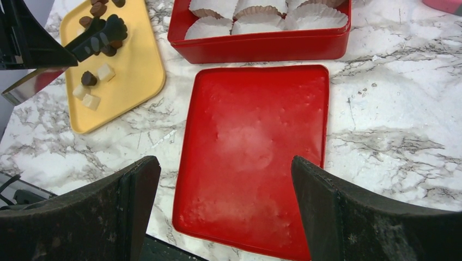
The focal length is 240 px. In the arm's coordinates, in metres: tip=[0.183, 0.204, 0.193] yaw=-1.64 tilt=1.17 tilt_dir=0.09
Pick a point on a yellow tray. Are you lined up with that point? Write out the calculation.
Yellow tray: pixel (137, 82)
Going straight down, the gripper lands at: (277, 180)
Error right in the picture ~ -0.244 m
Error up in the picture ~ 0.183 m
Picture right, in the arm's axes = (cos(yaw), sin(yaw)) = (cos(-1.64), sin(-1.64)) = (-0.069, -0.998)
Picture up, in the arm's axes = (-sin(yaw), cos(yaw)) = (0.998, -0.069)
Move = error right * picture right + error up * picture up = -0.244 * (-0.069, -0.998) + 0.183 * (0.998, -0.069) = (0.199, 0.231) m
New position = tip + move = (0.183, 0.204) + (0.199, 0.231) = (0.382, 0.435) m
Length of the move = sqrt(0.199**2 + 0.231**2) = 0.305 m
Lined up (within 0.02 m)? 0.305 >= 0.02, so no
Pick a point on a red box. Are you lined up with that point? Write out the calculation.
Red box: pixel (313, 44)
Going straight down, the gripper lands at: (277, 180)
Error right in the picture ~ 0.063 m
Error up in the picture ~ 0.163 m
Picture right, in the arm's axes = (cos(yaw), sin(yaw)) = (cos(-1.64), sin(-1.64)) = (-0.069, -0.998)
Picture up, in the arm's axes = (-sin(yaw), cos(yaw)) = (0.998, -0.069)
Move = error right * picture right + error up * picture up = 0.063 * (-0.069, -0.998) + 0.163 * (0.998, -0.069) = (0.158, -0.074) m
New position = tip + move = (0.183, 0.204) + (0.158, -0.074) = (0.341, 0.130) m
Length of the move = sqrt(0.158**2 + (-0.074)**2) = 0.174 m
Lined up (within 0.02 m)? 0.174 >= 0.02, so no
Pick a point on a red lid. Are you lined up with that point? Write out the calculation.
Red lid: pixel (257, 122)
Going straight down, the gripper lands at: (277, 180)
Error right in the picture ~ -0.023 m
Error up in the picture ~ 0.083 m
Picture right, in the arm's axes = (cos(yaw), sin(yaw)) = (cos(-1.64), sin(-1.64)) = (-0.069, -0.998)
Picture up, in the arm's axes = (-sin(yaw), cos(yaw)) = (0.998, -0.069)
Move = error right * picture right + error up * picture up = -0.023 * (-0.069, -0.998) + 0.083 * (0.998, -0.069) = (0.084, 0.017) m
New position = tip + move = (0.183, 0.204) + (0.084, 0.017) = (0.267, 0.221) m
Length of the move = sqrt(0.084**2 + 0.017**2) = 0.086 m
Lined up (within 0.02 m)? 0.086 >= 0.02, so no
